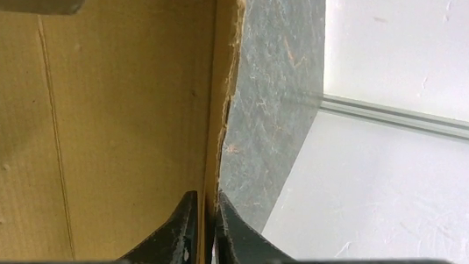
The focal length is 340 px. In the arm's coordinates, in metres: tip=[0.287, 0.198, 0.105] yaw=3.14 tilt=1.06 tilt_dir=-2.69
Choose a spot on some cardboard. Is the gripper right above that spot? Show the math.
Cardboard: at (77, 123)
Going straight down, the gripper lands at: (106, 167)
Offset right in the image ≈ -0.001 m
Offset up in the image ≈ 0.022 m
Image right, in the arm's axes = (cos(yaw), sin(yaw)) = (cos(3.14), sin(3.14)) = (-1.000, 0.002)
Image up, in the arm's axes = (-sin(yaw), cos(yaw)) = (-0.002, -1.000)
Move = offset right × image right + offset up × image up = -0.001 × (-1.000, 0.002) + 0.022 × (-0.002, -1.000) = (0.001, -0.022) m
New position = tip + move = (0.287, 0.198) + (0.001, -0.022) = (0.288, 0.176) m
Length of the move = √(0.001² + (-0.022)²) = 0.022 m
Lined up (within 0.02 m)? 0.022 ≥ 0.02, so no
